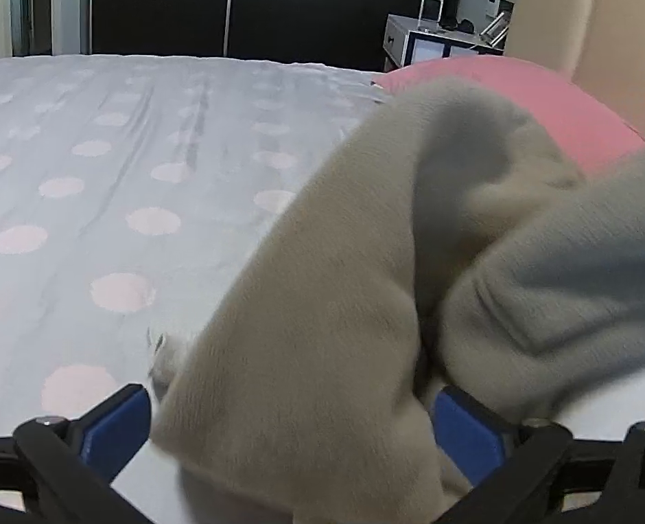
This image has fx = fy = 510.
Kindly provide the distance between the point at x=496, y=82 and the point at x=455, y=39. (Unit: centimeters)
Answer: Best guess: 79.9 centimeters.
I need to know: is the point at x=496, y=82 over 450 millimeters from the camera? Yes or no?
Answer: Yes.
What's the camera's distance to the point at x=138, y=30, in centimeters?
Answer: It's 213.2 centimeters away.
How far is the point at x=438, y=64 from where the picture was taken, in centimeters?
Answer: 103.2 centimeters, roughly.
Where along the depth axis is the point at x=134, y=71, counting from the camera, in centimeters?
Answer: The point at x=134, y=71 sits about 120.9 centimeters away.
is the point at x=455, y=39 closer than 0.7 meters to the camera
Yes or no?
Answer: No.
